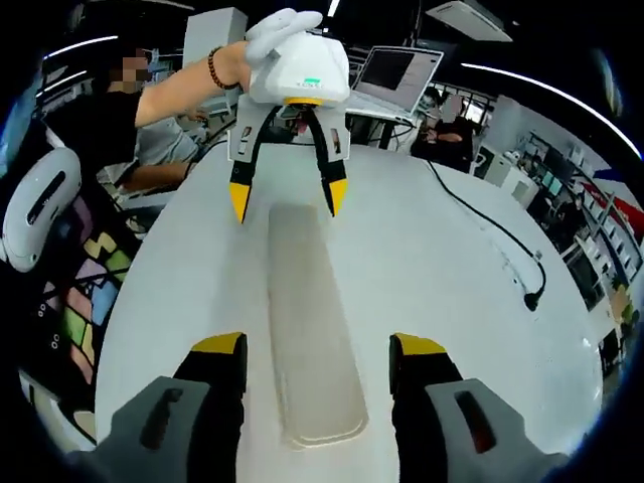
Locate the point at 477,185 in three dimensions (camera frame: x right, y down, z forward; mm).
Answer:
(547, -190, 567)

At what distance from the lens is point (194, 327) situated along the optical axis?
6.08 inches

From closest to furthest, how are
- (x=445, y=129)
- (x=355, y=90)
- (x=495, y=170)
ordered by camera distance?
(x=355, y=90)
(x=445, y=129)
(x=495, y=170)

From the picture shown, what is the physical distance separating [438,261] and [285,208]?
8.94 inches

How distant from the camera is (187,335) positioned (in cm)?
14.7

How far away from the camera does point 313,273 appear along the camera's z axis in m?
0.219

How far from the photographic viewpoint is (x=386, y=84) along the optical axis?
507 millimetres

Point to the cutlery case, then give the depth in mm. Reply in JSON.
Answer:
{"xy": [307, 302], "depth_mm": 194}

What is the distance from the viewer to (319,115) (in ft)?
0.569

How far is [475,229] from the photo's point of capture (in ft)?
1.138

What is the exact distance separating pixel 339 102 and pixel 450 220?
1.097 feet

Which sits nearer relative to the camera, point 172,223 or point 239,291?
point 239,291

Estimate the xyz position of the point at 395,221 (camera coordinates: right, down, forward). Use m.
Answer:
(0.118, -0.029, 0.310)

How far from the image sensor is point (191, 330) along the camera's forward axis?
0.152 meters

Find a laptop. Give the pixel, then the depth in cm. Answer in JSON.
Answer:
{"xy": [387, 75], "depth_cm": 50.0}

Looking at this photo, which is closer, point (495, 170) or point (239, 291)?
point (239, 291)

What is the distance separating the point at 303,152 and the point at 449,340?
44.4 cm

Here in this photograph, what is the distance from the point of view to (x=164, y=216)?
24.3 cm

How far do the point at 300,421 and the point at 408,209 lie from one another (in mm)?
341
